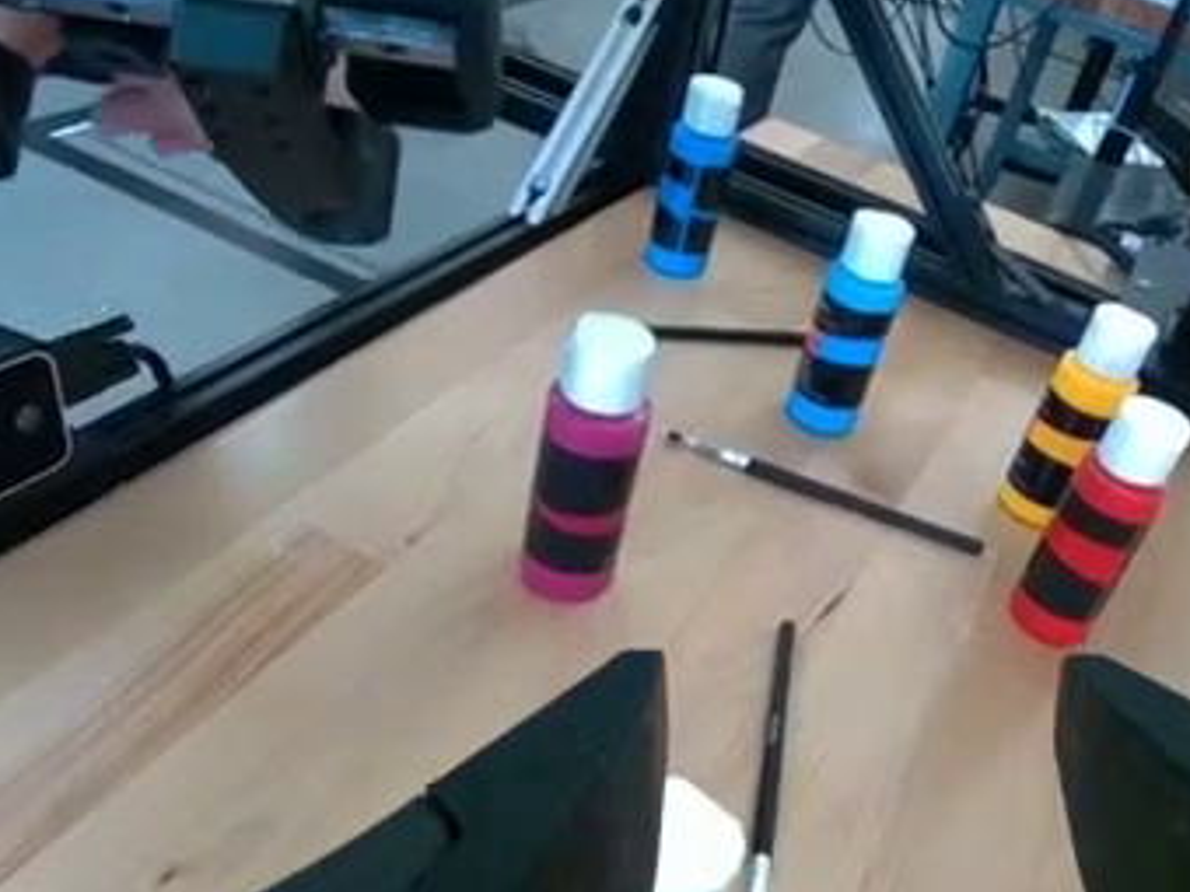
Which would a vertical shutter slit moving right-to-left across the frame expose last, the pink black-banded bottle at (600, 397) or the yellow bottle at (1097, 376)?
Answer: The pink black-banded bottle.
To slide the yellow bottle at (1097, 376) to the horizontal centre of the photo, which way should it move, left or right?
Answer: Left.
